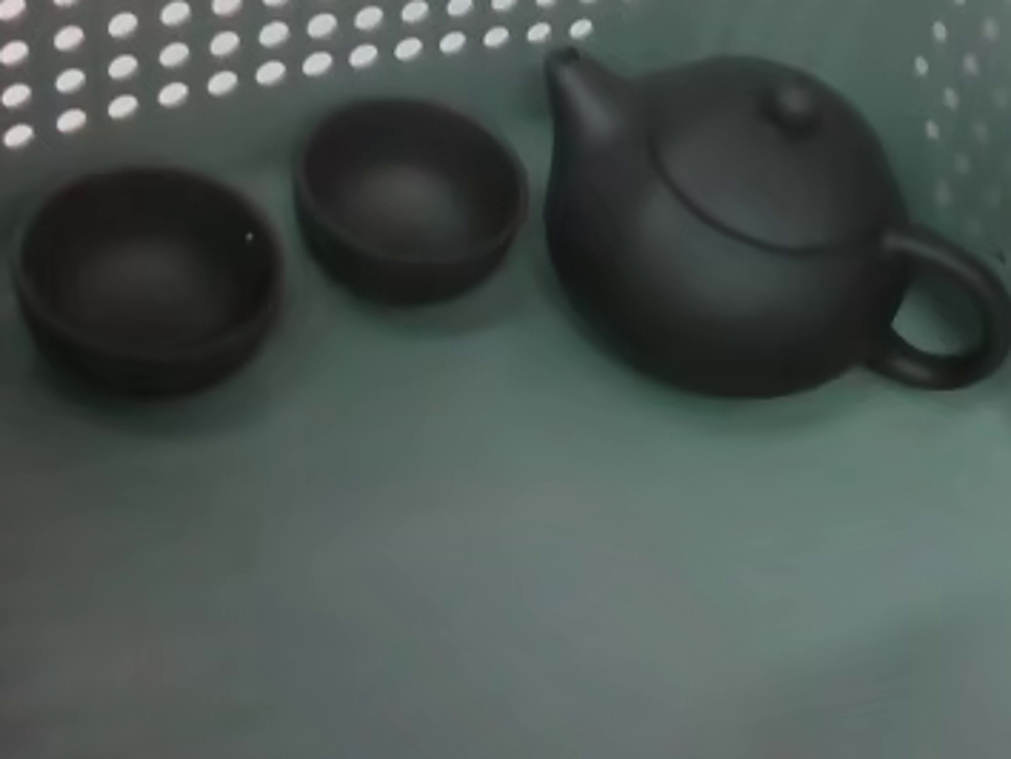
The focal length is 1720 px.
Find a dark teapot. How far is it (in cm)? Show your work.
Pixel: (735, 241)
Edge pixels: (781, 67), (781, 392)
Size in pixels = 392 - 67 = 325 px
Physical size ~ 7.1 cm
Depth = focal length * physical size / size in pixels = 1720 * 7.1 / 325 = 37.6 cm
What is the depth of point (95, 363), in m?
0.33
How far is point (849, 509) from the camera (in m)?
0.38
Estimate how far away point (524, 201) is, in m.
0.37
